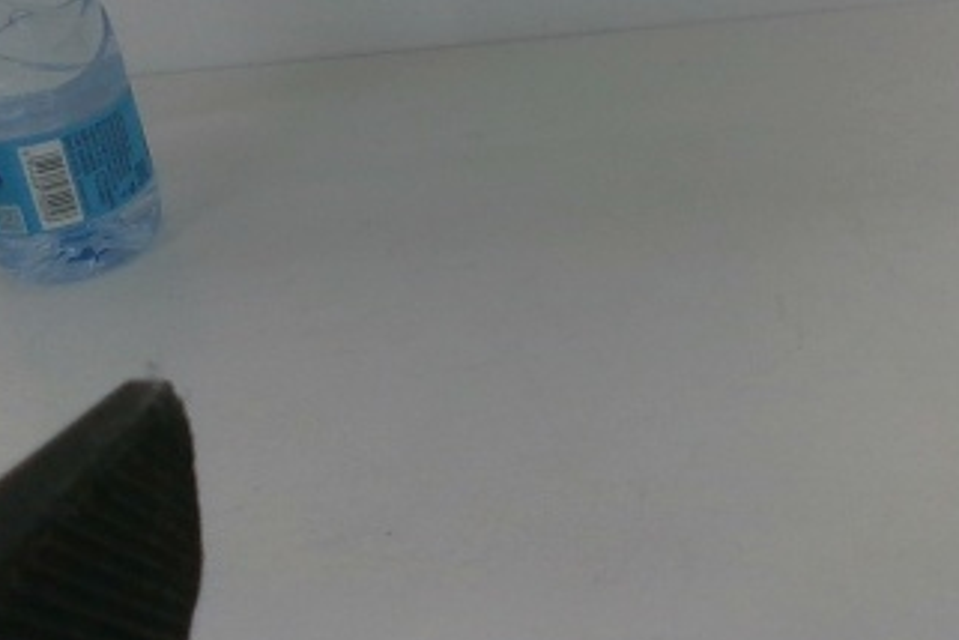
How far is the bottle in front of your fingers, counting only the gripper's forward direction?
[1] 13.3 in
[2] 21.4 in
[1] 13.3 in

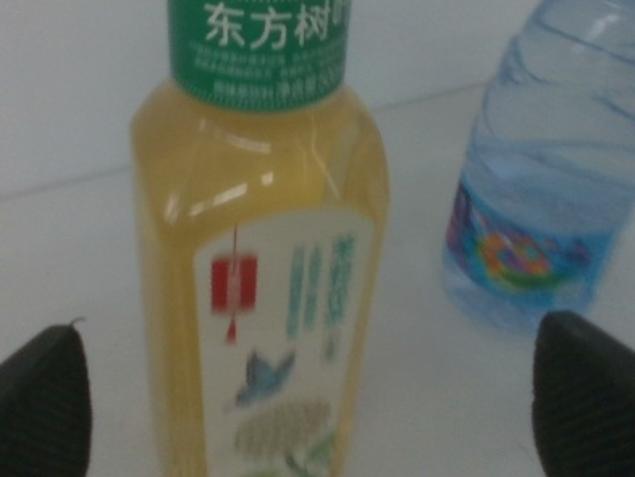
How far is the bottle @ x=572, y=104 in front of your fingers, counting only the gripper's forward direction?
[1] 5.1 in
[2] 8.6 in
[1] 5.1 in

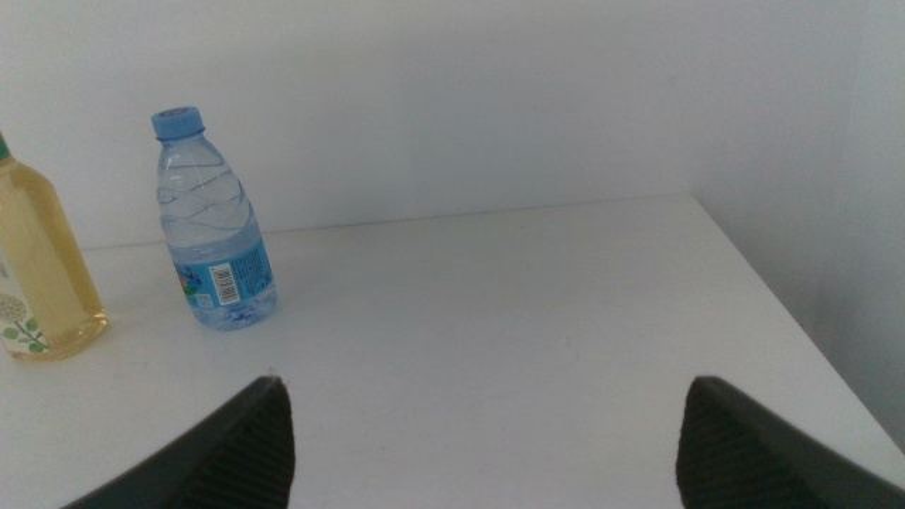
How far is the bottle @ x=212, y=232 in front of your fingers, counting only the gripper's forward direction?
[1] 8.6 in
[2] 20.7 in
[3] 13.3 in
[4] 32.3 in
[3] 13.3 in

